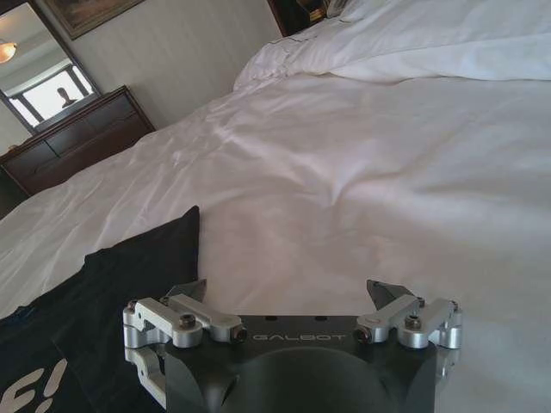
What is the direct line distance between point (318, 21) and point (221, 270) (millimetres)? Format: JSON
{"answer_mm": 2321}
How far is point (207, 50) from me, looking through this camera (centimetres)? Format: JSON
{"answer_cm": 324.2}
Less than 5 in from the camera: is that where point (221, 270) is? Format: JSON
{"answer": false}
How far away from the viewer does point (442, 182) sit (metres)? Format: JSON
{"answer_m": 0.261}
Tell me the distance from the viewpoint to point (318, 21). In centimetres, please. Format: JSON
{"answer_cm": 220.8}
